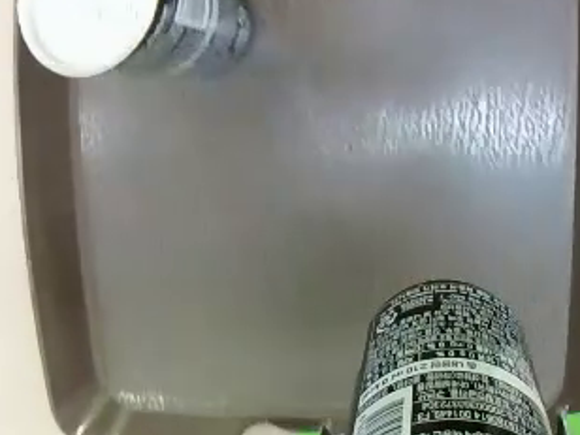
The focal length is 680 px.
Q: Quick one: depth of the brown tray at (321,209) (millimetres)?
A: About 324 millimetres
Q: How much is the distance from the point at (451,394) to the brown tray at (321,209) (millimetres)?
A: About 197 millimetres
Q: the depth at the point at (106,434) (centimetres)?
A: About 35.3 centimetres
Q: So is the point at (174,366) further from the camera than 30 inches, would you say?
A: No
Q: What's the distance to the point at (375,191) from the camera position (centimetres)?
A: About 31.8 centimetres
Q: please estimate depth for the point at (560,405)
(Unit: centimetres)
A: About 31.8 centimetres
